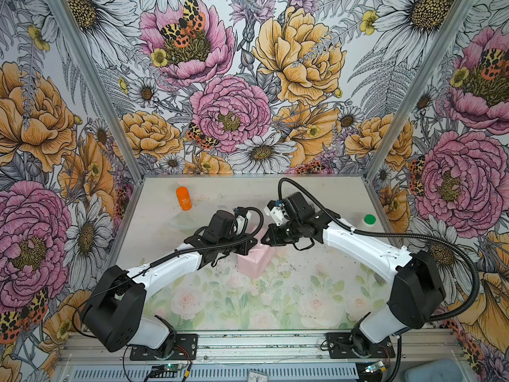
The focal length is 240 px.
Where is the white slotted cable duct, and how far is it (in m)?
(280, 373), 0.713 m
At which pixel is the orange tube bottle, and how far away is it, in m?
(184, 196), 1.055 m
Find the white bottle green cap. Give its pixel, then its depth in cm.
(369, 220), 95.4 cm
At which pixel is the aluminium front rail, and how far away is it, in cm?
(437, 346), 76.6 cm
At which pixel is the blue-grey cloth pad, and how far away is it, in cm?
(441, 370), 68.6 cm
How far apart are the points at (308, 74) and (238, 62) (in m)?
0.27
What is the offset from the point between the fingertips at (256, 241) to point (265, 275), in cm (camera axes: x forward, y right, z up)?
6.0, 3.6, -13.8
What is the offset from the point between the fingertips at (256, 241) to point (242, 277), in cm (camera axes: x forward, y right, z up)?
5.3, -5.0, -14.4
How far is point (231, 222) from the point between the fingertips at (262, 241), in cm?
18.8
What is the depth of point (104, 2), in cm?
74.2
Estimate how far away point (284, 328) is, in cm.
78.9
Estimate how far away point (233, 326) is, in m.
0.80
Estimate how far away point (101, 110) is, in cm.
96.4
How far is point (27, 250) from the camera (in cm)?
63.2
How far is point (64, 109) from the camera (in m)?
0.77
